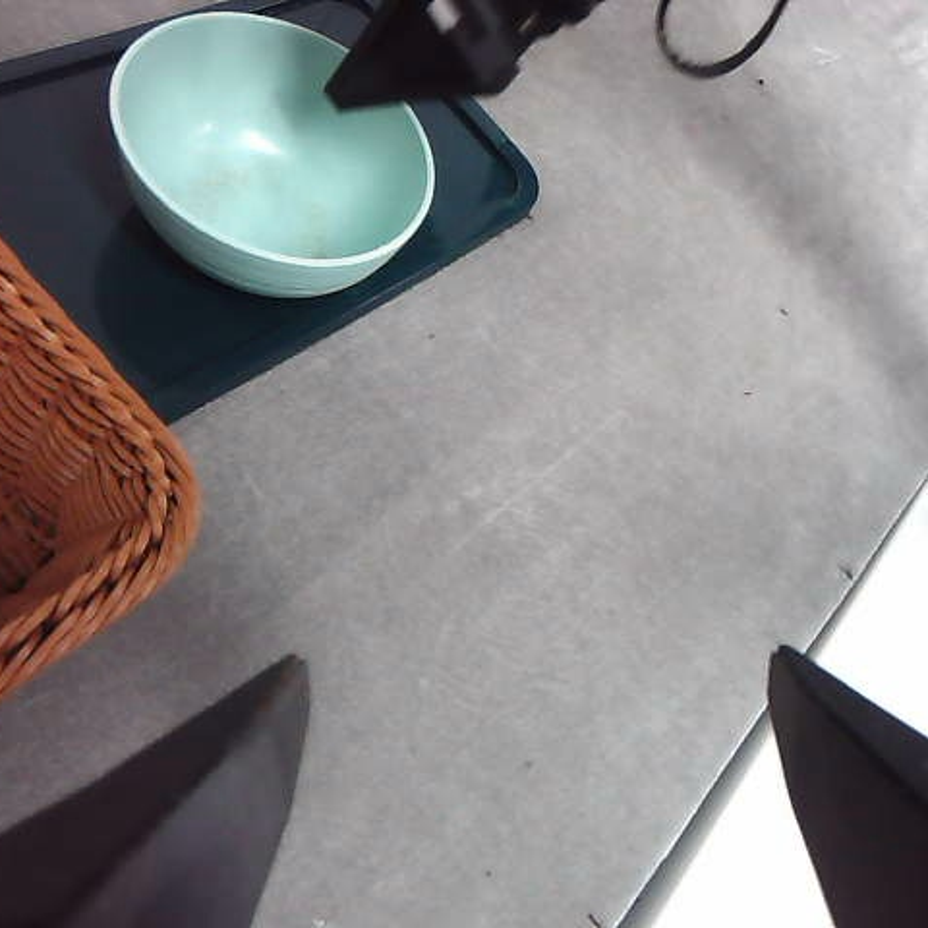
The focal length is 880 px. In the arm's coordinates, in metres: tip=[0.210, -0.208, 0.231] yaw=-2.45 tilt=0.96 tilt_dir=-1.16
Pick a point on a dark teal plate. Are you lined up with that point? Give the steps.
Dark teal plate: at (18, 130)
Where the gripper would land, going straight down: (306, 866)
Gap right in the image ~ -0.154 m
Gap up in the image ~ 0.259 m
Image right, in the arm's axes = (cos(yaw), sin(yaw)) = (cos(-2.45), sin(-2.45)) = (-0.770, -0.638)
Image up, in the arm's axes = (-sin(yaw), cos(yaw)) = (0.638, -0.770)
Move = gap right * image right + gap up * image up = -0.154 * (-0.770, -0.638) + 0.259 * (0.638, -0.770) = (0.284, -0.101) m
Target = tip + move = (0.210, -0.208) + (0.284, -0.101) = (0.494, -0.309) m
Length of the move = sqrt(0.284**2 + (-0.101)**2) = 0.301 m
Lined up (within 0.02 m)? 0.301 >= 0.02, so no
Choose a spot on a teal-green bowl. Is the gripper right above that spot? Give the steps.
Teal-green bowl: at (289, 194)
Where the gripper would land, going straight down: (306, 866)
Gap right in the image ~ -0.049 m
Gap up in the image ~ 0.272 m
Image right, in the arm's axes = (cos(yaw), sin(yaw)) = (cos(-2.45), sin(-2.45)) = (-0.770, -0.638)
Image up, in the arm's axes = (-sin(yaw), cos(yaw)) = (0.638, -0.770)
Move = gap right * image right + gap up * image up = -0.049 * (-0.770, -0.638) + 0.272 * (0.638, -0.770) = (0.211, -0.178) m
Target = tip + move = (0.210, -0.208) + (0.211, -0.178) = (0.421, -0.386) m
Length of the move = sqrt(0.211**2 + (-0.178)**2) = 0.276 m
Lined up (within 0.02 m)? 0.276 >= 0.02, so no
